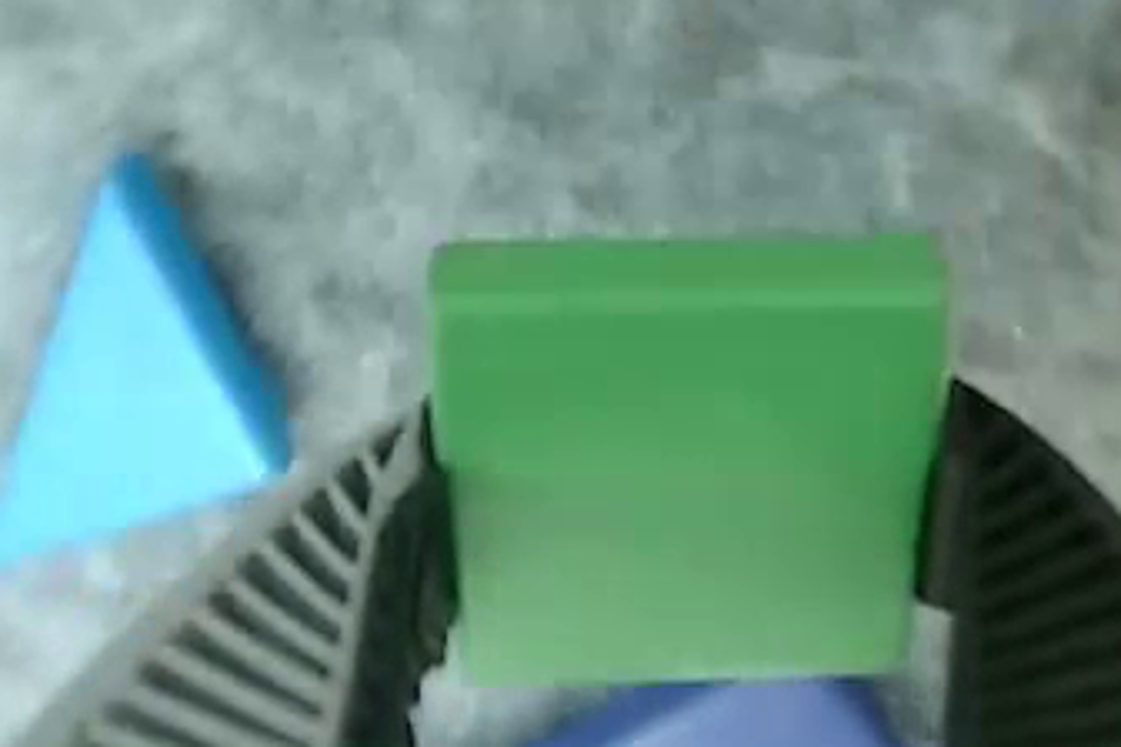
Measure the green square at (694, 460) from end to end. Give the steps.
True span ≈ 3.7 cm
Opposite edges: (447, 463), (930, 458)
Apparent span = √((930 − 447)² + (463 − 458)²) = 483 px
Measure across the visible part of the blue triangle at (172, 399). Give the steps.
True span ≈ 2.3 cm
Opposite edges: (44, 357), (288, 438)
Apparent span = √((288 − 44)² + (438 − 357)²) = 257 px
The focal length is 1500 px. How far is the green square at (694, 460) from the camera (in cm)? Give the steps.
Distance = focal length × true span ÷ apparent span = 1500 × 3.7 ÷ 483 = 11.5 cm
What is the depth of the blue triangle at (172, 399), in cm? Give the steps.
Distance = focal length × true span ÷ apparent span = 1500 × 2.3 ÷ 257 = 13.4 cm
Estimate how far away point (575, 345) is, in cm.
11.1
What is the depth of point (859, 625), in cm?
12.3
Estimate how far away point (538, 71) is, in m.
0.134
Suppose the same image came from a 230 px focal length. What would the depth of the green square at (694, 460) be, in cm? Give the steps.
Distance = focal length × true span ÷ apparent span = 230 × 3.7 ÷ 483 = 1.8 cm
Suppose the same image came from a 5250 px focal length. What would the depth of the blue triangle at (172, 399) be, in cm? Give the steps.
Distance = focal length × true span ÷ apparent span = 5250 × 2.3 ÷ 257 = 47.0 cm
